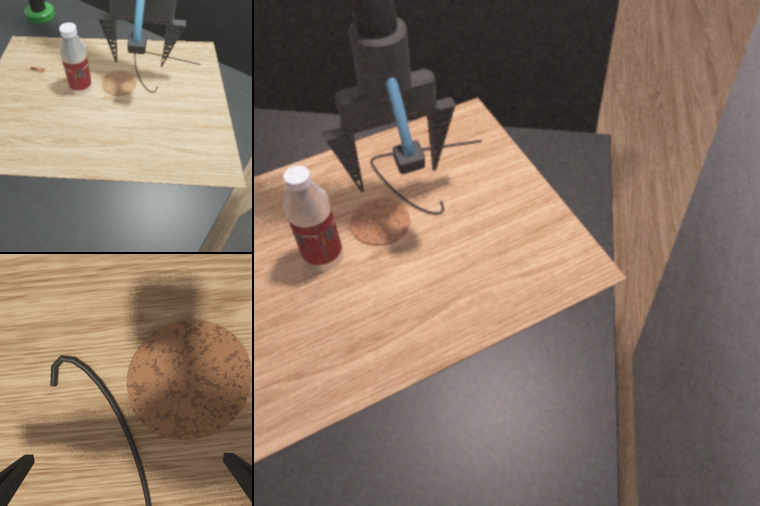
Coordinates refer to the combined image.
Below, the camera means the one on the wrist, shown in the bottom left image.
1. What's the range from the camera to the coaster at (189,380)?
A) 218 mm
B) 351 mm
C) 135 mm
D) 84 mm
C) 135 mm
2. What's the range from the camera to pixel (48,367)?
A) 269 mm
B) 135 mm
B) 135 mm
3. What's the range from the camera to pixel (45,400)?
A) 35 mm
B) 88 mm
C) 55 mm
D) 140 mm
D) 140 mm
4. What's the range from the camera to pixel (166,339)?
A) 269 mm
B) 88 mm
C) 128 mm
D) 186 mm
C) 128 mm
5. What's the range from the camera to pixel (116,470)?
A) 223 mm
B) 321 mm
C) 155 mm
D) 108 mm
C) 155 mm
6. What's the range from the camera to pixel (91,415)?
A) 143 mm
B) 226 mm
A) 143 mm
